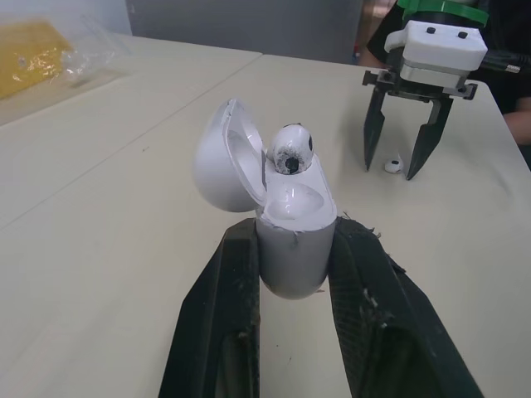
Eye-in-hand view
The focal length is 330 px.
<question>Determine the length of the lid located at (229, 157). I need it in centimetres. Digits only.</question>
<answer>2.9</answer>
